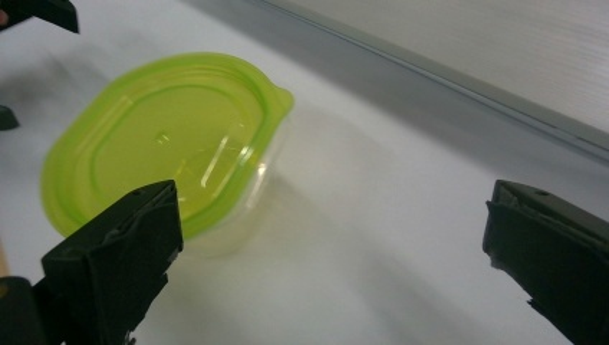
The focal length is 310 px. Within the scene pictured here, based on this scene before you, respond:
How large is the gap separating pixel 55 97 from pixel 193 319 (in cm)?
24.4

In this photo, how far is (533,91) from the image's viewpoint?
0.558ft

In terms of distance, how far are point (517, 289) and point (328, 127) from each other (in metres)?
0.130

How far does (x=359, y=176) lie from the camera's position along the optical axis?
0.590 ft

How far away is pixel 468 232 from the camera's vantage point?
0.152 metres

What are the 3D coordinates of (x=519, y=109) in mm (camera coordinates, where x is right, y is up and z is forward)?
(120, 35, 174)

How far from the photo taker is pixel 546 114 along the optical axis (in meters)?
0.165

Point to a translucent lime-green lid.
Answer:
(158, 137)

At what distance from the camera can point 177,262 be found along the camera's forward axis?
17.3 centimetres

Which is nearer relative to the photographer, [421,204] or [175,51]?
[421,204]

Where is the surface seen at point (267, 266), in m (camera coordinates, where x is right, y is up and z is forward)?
(-0.019, -0.049, 0.162)

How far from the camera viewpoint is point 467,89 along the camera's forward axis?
192 mm

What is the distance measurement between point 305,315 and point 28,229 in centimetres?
19.1

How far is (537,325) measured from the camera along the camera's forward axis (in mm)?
128

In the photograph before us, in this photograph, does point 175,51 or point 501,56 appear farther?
point 175,51

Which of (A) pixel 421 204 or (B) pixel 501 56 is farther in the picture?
(B) pixel 501 56

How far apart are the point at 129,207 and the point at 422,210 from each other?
5.37 inches

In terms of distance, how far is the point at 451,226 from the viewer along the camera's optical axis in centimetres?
15.6
